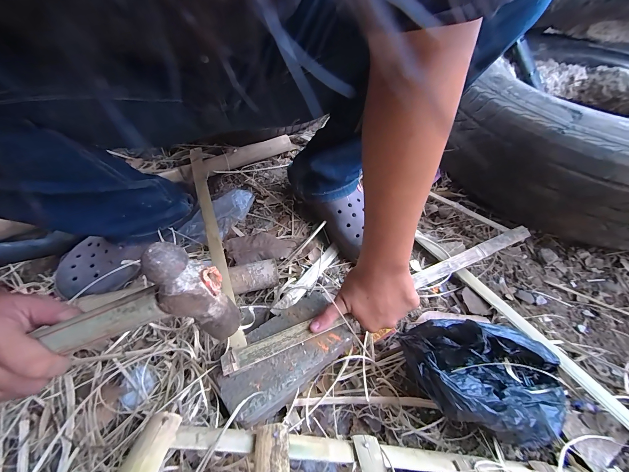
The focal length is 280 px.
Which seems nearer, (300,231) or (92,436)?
(92,436)

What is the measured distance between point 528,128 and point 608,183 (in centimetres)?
13.0

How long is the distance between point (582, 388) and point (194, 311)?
492 millimetres

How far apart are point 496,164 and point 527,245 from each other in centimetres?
16.1

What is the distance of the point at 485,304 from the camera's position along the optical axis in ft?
1.399

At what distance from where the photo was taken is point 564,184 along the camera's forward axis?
1.379 feet

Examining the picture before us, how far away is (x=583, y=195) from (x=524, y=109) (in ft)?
0.520

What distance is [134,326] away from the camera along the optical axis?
20.0cm

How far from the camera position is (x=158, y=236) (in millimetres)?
456

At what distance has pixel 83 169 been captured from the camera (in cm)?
33.3

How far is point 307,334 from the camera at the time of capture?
339 mm

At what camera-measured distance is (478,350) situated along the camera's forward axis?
0.328 meters

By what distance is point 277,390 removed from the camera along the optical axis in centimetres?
31.5

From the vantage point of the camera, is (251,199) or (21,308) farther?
(251,199)

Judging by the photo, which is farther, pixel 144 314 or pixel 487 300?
pixel 487 300

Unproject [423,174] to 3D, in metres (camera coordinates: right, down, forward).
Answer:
(0.098, -0.055, 0.248)

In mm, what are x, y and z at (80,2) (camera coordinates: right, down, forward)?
(-235, -234, 277)

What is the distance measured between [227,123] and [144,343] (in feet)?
1.114

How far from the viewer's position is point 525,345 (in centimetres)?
36.3

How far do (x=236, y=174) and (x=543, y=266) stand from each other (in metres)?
0.630

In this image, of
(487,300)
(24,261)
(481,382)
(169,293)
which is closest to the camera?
(169,293)

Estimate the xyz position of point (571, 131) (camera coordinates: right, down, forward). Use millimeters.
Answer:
(374, -153, 401)

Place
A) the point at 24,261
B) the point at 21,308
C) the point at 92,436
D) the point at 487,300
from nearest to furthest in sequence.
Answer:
the point at 21,308
the point at 92,436
the point at 487,300
the point at 24,261
